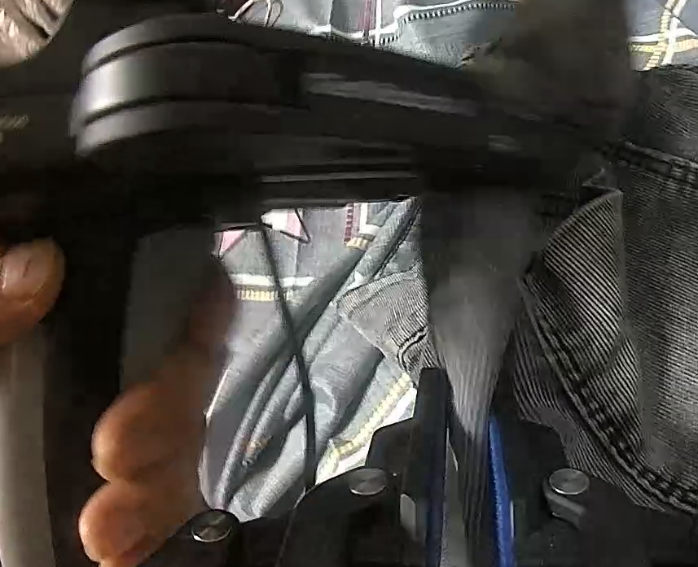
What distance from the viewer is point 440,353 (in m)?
0.126

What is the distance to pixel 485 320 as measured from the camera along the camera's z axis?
0.394 feet

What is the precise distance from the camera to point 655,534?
0.209 ft

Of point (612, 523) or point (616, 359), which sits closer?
point (612, 523)

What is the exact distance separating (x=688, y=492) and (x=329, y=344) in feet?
0.667

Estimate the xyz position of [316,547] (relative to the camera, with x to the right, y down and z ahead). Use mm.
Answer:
(-7, 40, 69)

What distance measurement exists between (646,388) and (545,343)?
3.2 centimetres

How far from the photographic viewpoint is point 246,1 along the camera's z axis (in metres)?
0.512

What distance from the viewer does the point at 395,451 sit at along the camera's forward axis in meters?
0.097

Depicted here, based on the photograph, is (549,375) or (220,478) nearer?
(549,375)

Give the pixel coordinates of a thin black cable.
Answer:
[292, 327]

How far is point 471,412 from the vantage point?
0.373ft

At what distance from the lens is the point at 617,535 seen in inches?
2.41

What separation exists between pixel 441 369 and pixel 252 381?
0.627 feet

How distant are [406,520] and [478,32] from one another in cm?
33.1

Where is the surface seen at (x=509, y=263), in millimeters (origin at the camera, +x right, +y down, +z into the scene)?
(40, -5, 122)

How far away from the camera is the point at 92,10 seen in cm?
7.0

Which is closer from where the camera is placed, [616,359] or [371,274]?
[616,359]
